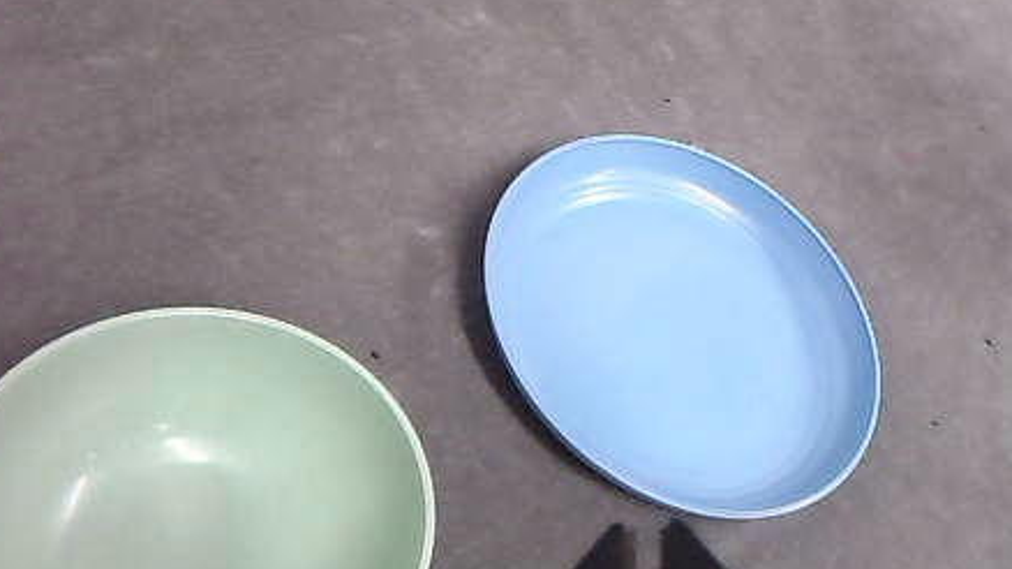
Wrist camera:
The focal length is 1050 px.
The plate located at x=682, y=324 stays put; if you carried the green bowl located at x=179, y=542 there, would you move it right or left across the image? right
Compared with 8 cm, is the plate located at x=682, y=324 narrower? No
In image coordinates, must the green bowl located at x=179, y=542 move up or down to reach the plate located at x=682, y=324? up
